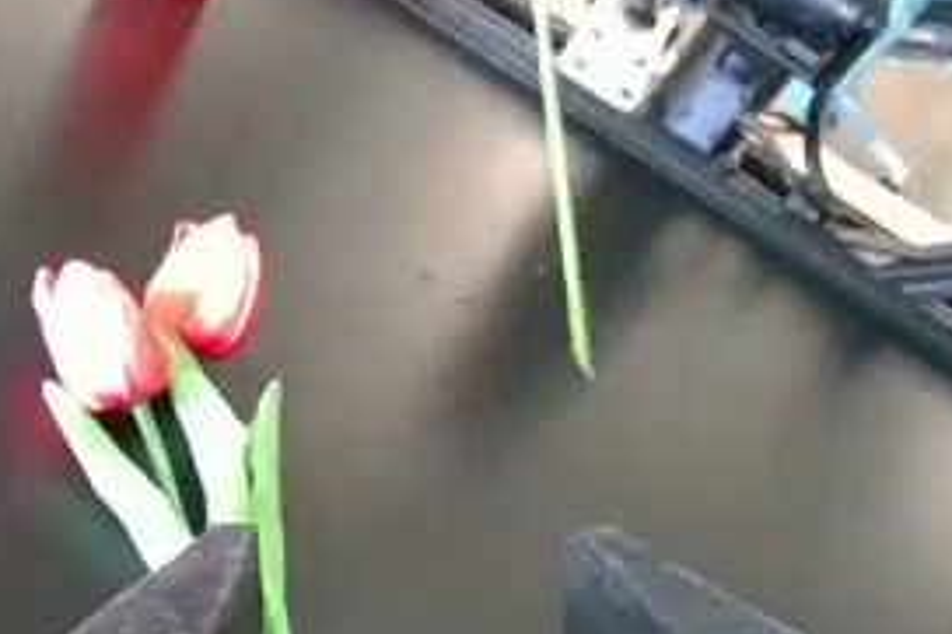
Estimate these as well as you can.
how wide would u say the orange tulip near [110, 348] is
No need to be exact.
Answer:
roughly 3 centimeters
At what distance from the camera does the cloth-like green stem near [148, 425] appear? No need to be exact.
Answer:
roughly 34 centimeters
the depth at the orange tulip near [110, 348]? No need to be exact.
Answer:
roughly 33 centimeters
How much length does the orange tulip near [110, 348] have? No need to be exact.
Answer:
roughly 5 centimeters
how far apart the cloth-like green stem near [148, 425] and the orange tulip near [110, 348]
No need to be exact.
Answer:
roughly 3 centimeters
